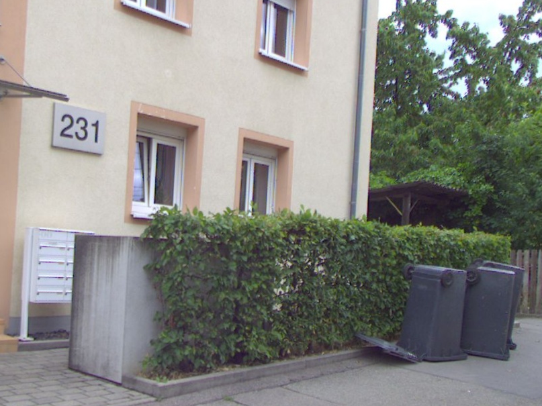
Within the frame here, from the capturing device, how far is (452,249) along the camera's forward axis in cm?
913

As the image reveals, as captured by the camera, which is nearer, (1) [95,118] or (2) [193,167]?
(1) [95,118]

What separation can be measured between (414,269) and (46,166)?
447 cm

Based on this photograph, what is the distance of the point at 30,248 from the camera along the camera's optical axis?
705 cm

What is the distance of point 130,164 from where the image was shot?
8.60 m

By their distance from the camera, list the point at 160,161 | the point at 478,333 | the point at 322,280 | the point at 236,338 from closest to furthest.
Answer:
the point at 236,338, the point at 322,280, the point at 478,333, the point at 160,161

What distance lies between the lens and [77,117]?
7860 mm

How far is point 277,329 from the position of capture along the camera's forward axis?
6.45 m

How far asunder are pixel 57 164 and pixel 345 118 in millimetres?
6118

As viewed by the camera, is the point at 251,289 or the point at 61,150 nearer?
the point at 251,289

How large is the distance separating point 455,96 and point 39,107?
1959 centimetres

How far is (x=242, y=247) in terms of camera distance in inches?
240

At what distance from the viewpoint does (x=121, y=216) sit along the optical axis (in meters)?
8.48

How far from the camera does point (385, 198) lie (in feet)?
55.3

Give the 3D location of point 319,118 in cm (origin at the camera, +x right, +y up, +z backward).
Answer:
(76, 137, -1180)

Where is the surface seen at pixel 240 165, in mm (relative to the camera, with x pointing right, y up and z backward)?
(-525, 590, -11104)

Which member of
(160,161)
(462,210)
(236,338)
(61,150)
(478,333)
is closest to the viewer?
(236,338)

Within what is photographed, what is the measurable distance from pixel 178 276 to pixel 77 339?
129 centimetres

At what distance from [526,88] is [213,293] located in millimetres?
16079

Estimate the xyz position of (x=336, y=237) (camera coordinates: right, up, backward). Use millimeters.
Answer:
(658, -358, -7183)

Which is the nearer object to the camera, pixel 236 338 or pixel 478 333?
pixel 236 338

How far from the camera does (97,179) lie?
8.20m

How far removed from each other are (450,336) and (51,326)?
4589mm
